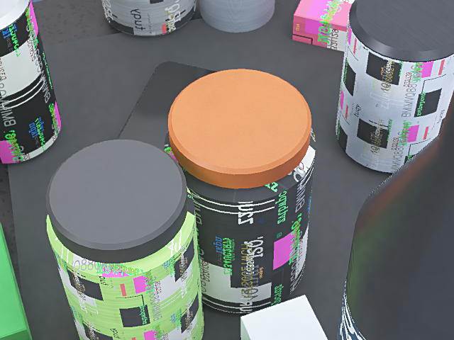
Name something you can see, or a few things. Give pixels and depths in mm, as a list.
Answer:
- jar [245,183]: 421 mm

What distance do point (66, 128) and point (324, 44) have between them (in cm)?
20.5

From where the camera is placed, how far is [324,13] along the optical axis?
25.53 inches

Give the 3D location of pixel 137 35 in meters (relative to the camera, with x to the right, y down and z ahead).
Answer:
(-0.069, -0.104, 0.670)

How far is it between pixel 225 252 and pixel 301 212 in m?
0.046

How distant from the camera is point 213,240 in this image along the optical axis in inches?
18.01

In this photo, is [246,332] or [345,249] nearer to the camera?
[246,332]

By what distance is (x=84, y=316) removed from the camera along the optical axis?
440 mm

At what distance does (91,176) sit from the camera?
41.1 centimetres

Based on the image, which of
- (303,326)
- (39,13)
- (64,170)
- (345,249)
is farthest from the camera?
(39,13)

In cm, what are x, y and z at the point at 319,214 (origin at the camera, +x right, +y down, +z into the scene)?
(6.0, 2.9, 56.2)

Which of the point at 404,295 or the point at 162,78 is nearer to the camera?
the point at 404,295

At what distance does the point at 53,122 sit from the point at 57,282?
0.118 metres

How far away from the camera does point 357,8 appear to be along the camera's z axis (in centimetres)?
52.4

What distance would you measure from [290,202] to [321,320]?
0.339 feet

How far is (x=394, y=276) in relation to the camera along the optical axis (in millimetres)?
301

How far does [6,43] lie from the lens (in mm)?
515

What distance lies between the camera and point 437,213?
283 millimetres
